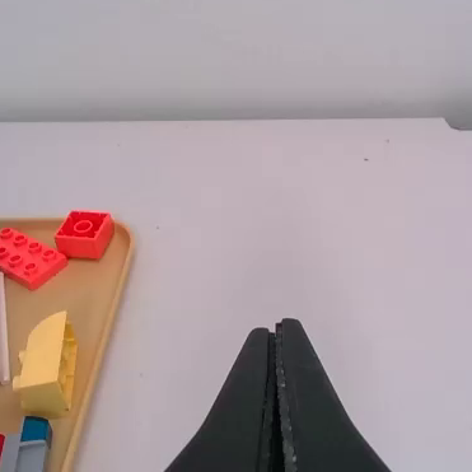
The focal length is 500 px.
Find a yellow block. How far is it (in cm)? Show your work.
Pixel: (47, 369)
Edges: (41, 414), (49, 317)
Span in the image = sqrt((49 - 41)^2 + (414 - 317)^2) = 97 px
Real span: about 5.2 cm
Distance from the camera = focal length * real span / span in the image = 500 * 5.2 / 97 = 26.8 cm
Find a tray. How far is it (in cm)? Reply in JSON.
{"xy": [98, 307], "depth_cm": 33.2}
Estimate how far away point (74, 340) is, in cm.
30.2
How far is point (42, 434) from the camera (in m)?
0.248
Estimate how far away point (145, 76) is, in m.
0.566
